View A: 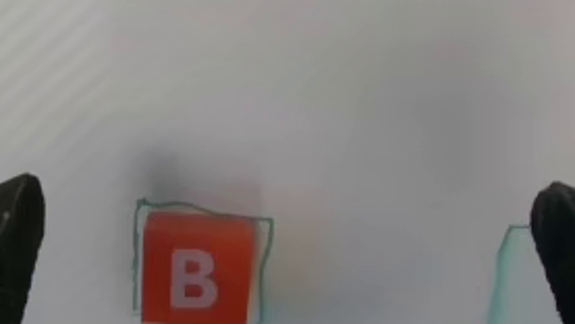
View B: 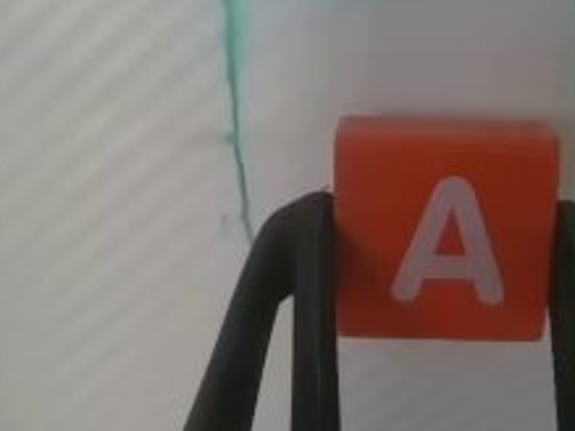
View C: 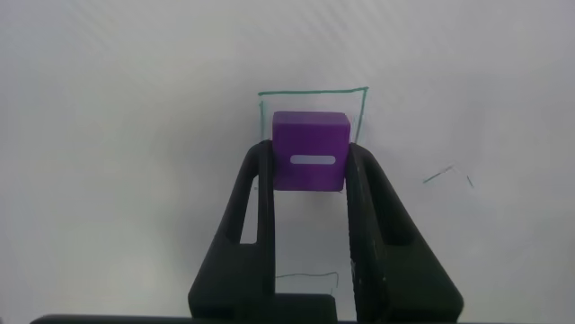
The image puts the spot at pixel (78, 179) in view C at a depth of 5.6 inches.
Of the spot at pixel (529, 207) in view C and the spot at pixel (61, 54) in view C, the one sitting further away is the spot at pixel (529, 207) in view C.
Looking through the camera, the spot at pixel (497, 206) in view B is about 4.4 inches away.
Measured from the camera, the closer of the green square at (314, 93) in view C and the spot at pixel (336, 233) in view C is the green square at (314, 93) in view C.
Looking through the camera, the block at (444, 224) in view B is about 4.5 inches away.
